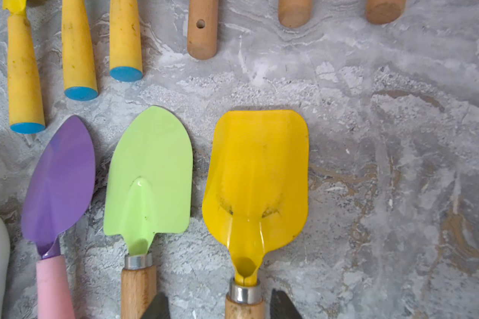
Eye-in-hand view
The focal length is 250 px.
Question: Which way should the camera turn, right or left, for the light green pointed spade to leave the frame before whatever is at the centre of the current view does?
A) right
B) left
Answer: A

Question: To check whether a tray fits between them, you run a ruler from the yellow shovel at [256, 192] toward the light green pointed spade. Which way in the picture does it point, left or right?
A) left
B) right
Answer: A

